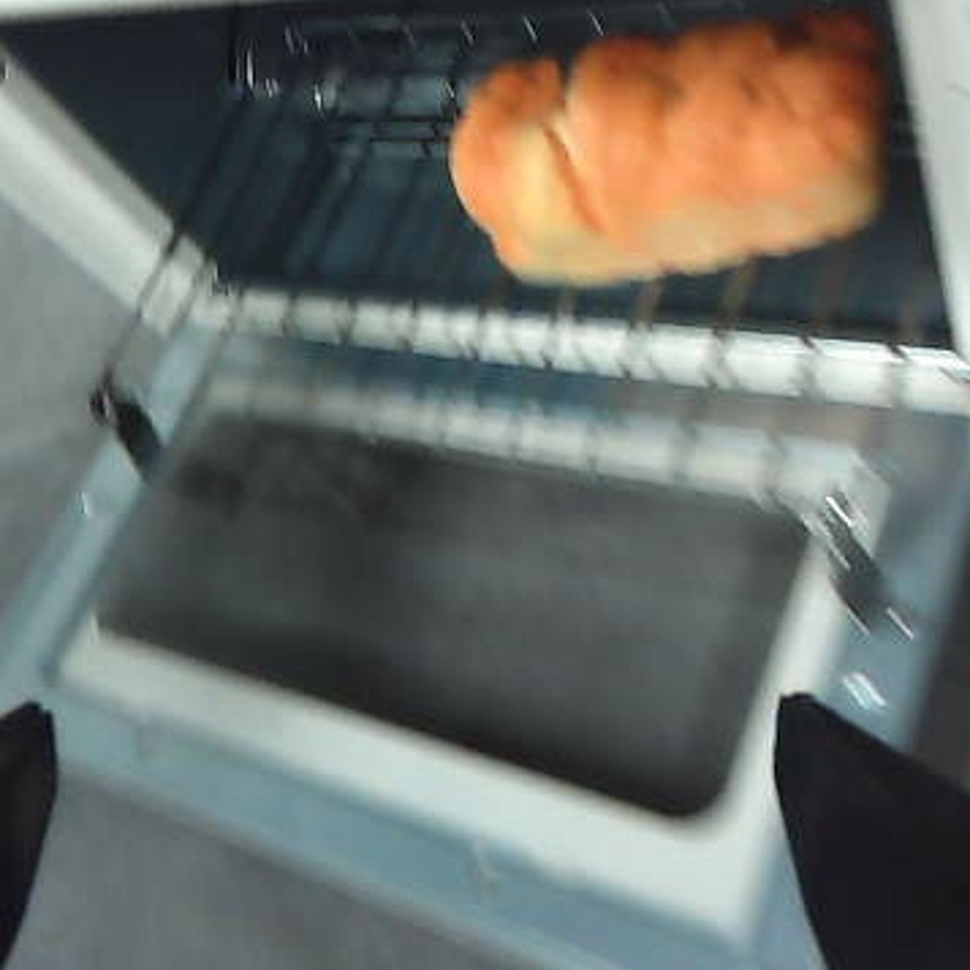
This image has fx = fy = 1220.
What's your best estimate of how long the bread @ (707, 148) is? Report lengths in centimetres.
about 10.4 centimeters
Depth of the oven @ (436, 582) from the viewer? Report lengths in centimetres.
about 40.2 centimeters
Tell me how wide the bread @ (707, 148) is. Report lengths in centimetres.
about 5.6 centimeters
